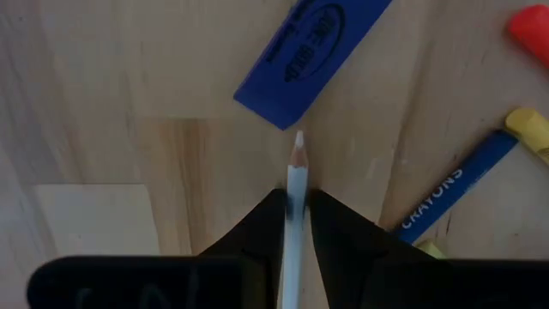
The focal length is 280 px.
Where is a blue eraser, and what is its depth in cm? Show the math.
Position in the image: (310, 47)
Edges: (281, 25), (338, 69)
Apparent size = √((338 - 281)² + (69 - 25)²) = 72 px
Actual size ≈ 2.1 cm
Depth = focal length · actual size / apparent size = 280 · 2.1 / 72 = 8.2 cm
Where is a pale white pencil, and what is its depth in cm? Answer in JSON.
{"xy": [295, 185], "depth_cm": 10.3}
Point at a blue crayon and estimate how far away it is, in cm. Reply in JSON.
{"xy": [450, 186], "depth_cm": 10.3}
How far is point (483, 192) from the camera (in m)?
0.112
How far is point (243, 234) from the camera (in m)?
0.069
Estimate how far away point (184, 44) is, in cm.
8.1
